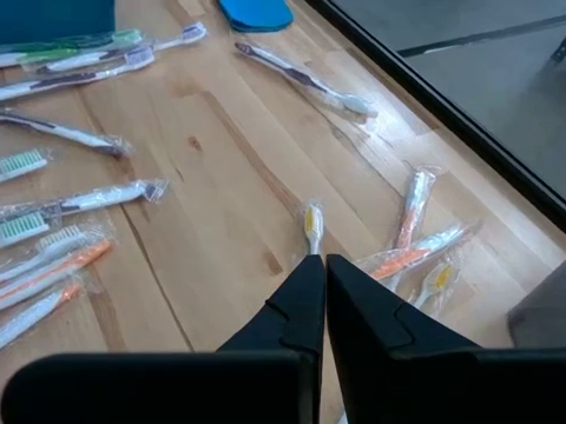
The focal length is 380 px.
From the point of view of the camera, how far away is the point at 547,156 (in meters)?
1.89

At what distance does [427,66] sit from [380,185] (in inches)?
84.23

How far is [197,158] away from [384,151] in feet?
0.63

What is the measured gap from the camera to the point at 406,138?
1.378ft

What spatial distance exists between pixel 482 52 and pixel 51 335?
282.9 cm

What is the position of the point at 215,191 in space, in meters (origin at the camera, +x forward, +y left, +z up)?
(0.336, 0.059, 0.018)

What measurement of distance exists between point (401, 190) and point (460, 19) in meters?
2.87

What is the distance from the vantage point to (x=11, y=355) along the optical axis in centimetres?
23.8

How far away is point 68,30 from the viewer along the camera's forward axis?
1.309ft

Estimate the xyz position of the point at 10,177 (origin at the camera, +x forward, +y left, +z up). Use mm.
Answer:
(310, 217, 28)

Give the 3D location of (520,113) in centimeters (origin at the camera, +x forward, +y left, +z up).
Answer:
(207.6, -132.1, 54.8)

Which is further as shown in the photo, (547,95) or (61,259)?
(547,95)

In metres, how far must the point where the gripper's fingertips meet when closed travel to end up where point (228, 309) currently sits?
0.18

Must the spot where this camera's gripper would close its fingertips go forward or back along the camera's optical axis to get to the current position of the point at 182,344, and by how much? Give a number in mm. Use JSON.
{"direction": "forward", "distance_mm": 148}

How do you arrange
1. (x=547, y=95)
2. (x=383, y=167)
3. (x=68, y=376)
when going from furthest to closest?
(x=547, y=95) > (x=383, y=167) > (x=68, y=376)

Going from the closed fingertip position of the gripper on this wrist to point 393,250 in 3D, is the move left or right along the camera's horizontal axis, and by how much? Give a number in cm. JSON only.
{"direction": "right", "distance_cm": 7.6}

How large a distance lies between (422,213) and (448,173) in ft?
0.25

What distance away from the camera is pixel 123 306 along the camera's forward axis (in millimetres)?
266

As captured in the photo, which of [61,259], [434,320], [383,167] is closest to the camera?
[434,320]

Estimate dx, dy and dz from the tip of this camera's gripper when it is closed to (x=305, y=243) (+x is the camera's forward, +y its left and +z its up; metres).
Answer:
(0.210, -0.005, -0.008)

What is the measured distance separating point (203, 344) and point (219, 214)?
0.11 m

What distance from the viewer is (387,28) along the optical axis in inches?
94.09

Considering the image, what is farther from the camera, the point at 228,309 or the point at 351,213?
the point at 351,213

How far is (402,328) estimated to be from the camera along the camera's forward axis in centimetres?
6.4

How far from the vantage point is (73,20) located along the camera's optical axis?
1.293 feet

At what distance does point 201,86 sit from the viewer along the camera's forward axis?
0.42m

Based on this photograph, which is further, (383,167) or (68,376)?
(383,167)
